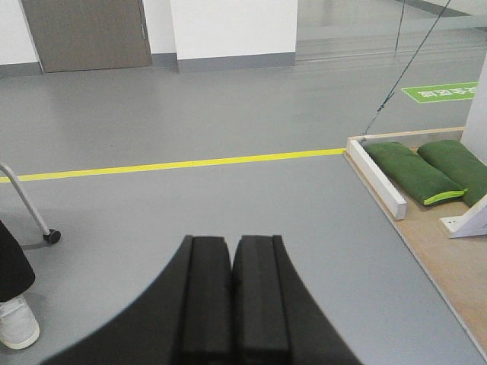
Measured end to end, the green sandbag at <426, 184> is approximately 41 cm.
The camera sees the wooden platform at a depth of 121 cm.
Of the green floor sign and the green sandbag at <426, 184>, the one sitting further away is the green floor sign.
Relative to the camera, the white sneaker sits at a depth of 106 cm.
